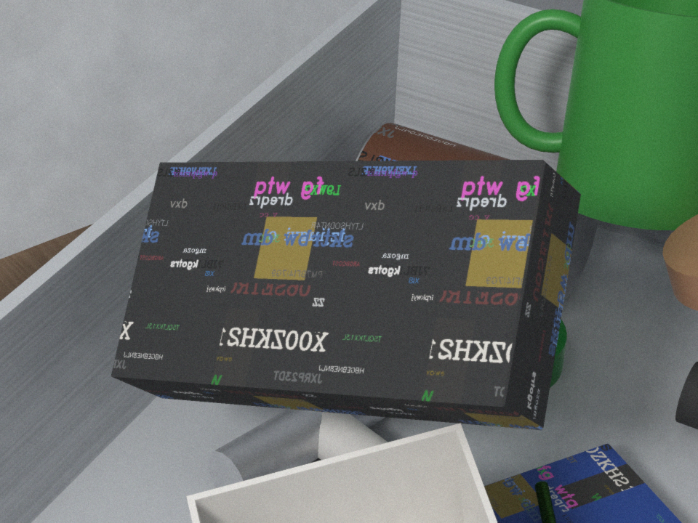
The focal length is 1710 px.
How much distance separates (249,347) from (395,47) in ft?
1.101

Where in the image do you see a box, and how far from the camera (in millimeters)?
[353, 288], 640 millimeters

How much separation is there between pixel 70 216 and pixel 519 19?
385mm

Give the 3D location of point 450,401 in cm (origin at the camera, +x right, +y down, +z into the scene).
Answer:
(3.6, 4.9, 60.4)

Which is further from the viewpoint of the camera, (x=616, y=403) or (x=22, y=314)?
(x=616, y=403)

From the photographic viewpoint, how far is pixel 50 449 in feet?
2.445

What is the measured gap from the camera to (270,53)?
1.195 metres

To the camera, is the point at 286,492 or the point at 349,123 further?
the point at 349,123

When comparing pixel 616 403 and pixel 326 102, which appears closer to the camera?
pixel 616 403

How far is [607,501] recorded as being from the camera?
74.4 cm

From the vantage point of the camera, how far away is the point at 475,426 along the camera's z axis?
811 millimetres

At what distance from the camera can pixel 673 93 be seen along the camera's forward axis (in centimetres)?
78.5

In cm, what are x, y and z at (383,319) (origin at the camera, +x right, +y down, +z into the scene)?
(1.3, 2.1, 62.9)

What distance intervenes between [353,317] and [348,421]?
14.6cm

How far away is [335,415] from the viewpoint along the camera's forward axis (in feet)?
2.546

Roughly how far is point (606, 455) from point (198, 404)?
7.66 inches

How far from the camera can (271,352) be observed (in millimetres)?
650

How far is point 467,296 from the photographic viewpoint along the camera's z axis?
614 mm
